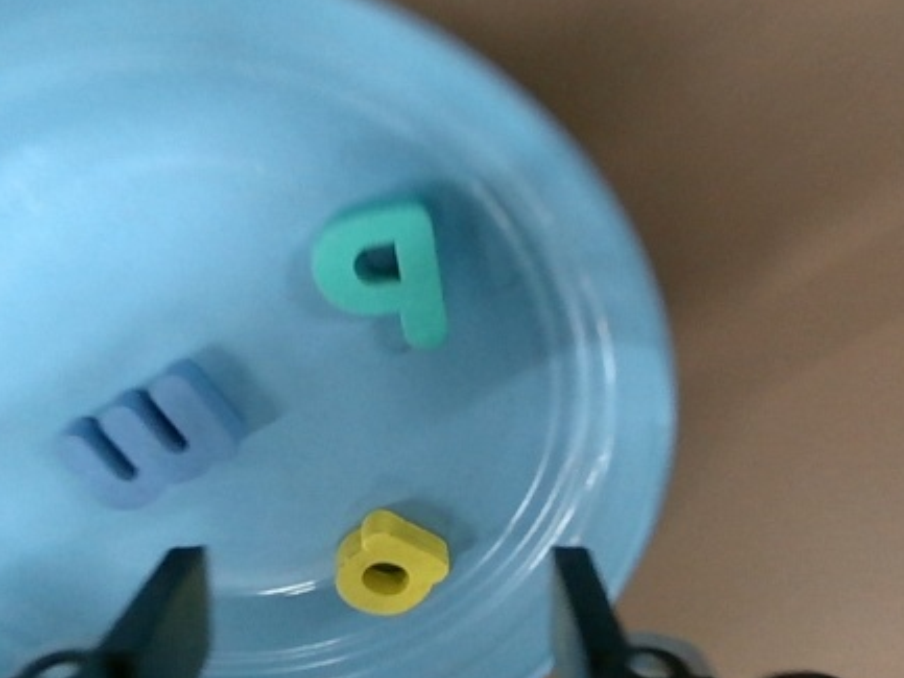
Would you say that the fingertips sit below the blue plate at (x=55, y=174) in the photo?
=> yes
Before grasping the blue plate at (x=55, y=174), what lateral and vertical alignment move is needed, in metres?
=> left: 0.062, up: 0.082
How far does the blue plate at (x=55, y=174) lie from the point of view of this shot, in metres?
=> 0.156
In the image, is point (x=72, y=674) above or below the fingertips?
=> below
